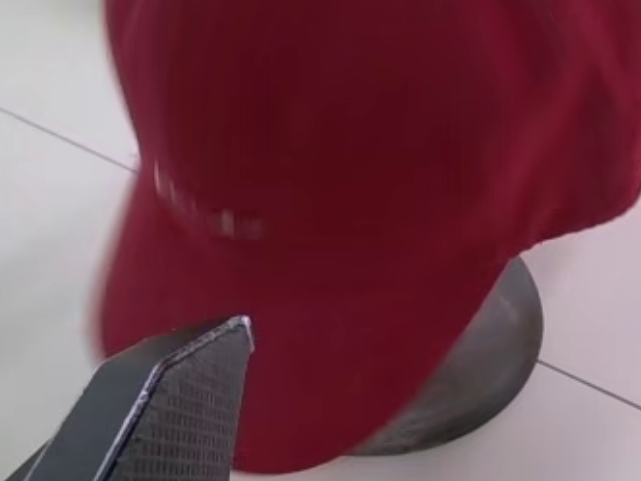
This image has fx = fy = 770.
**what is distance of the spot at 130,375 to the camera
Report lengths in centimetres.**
Estimated at 7.5 centimetres.

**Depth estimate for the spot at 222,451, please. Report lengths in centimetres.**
Depth: 8.9 centimetres.

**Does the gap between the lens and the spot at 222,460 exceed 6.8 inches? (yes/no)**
no

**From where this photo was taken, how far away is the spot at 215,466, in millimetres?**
Approximately 86 millimetres.

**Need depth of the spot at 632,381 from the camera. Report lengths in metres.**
Around 0.330 metres.

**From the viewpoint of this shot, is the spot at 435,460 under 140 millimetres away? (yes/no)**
no

